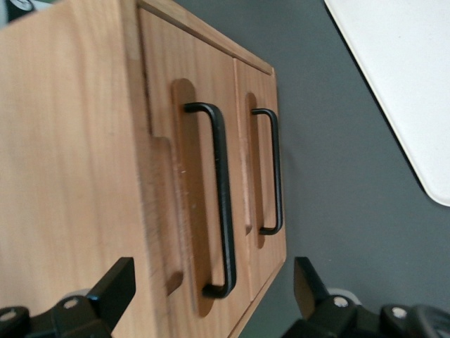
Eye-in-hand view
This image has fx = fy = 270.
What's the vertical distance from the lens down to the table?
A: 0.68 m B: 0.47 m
B
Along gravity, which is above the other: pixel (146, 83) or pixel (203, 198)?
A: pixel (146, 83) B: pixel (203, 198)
A
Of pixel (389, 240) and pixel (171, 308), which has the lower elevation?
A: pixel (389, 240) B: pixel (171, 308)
A
